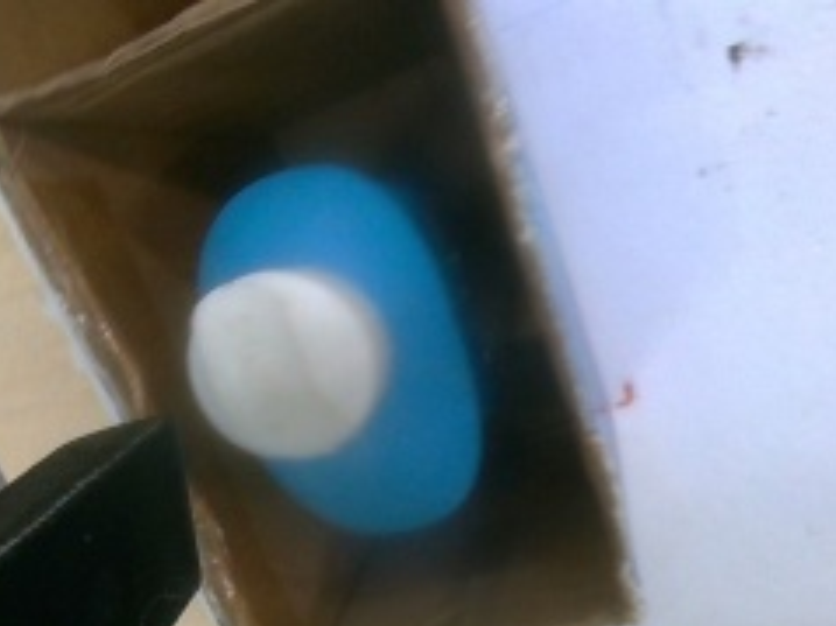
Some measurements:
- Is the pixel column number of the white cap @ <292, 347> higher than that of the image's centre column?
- No.
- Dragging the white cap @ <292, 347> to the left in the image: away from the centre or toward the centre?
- Away from the centre.
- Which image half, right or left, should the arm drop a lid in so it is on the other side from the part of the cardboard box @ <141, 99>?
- Right.
